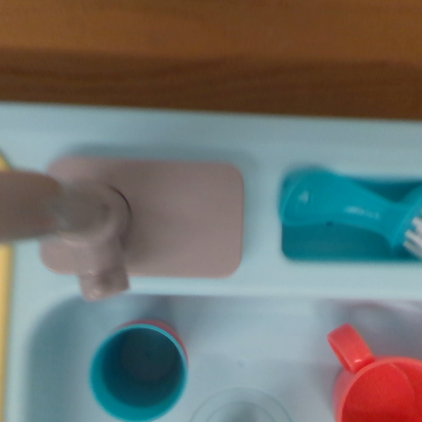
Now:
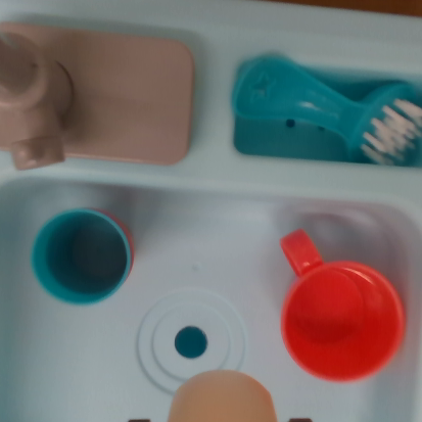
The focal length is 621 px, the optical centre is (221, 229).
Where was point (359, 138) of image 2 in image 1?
[401, 236]
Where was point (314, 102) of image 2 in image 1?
[355, 206]
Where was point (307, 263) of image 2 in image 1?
[358, 359]
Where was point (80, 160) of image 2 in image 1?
[138, 279]
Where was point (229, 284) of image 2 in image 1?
[277, 380]
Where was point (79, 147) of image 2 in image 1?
[137, 267]
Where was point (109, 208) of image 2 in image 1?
[156, 311]
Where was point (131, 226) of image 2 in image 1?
[178, 327]
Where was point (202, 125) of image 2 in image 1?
[252, 235]
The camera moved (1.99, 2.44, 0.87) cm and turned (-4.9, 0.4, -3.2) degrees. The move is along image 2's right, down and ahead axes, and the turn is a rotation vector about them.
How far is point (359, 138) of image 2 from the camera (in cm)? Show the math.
Same point in image 1: (401, 236)
Lens distortion: small
Corrected for the turn = (401, 236) rotated by (4.9, -0.4, 3.2) degrees = (397, 193)
Shift in y = 193 − 138 = 55 px
Pixels from centre = 193 − 229 = -36 px
Depth = (focal length × move down − pixels from centre × move ahead) ÷ shift = (621 × 2.44 − (-36) × 0.87) ÷ 55 = (1515.24 − (-31.32)) ÷ 55 = 1546.56 ÷ 55 = 28.1 cm
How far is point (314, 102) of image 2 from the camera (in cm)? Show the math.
Same point in image 1: (355, 206)
Lens distortion: small
Corrected for the turn = (355, 206) rotated by (4.9, -0.4, 3.2) degrees = (354, 160)
Shift in y = 160 − 102 = 58 px
Pixels from centre = 160 − 229 = -69 px
Depth = (focal length × move down − pixels from centre × move ahead) ÷ shift = (621 × 2.44 − (-69) × 0.87) ÷ 58 = (1515.24 − (-60.03)) ÷ 58 = 1575.27 ÷ 58 = 27.2 cm
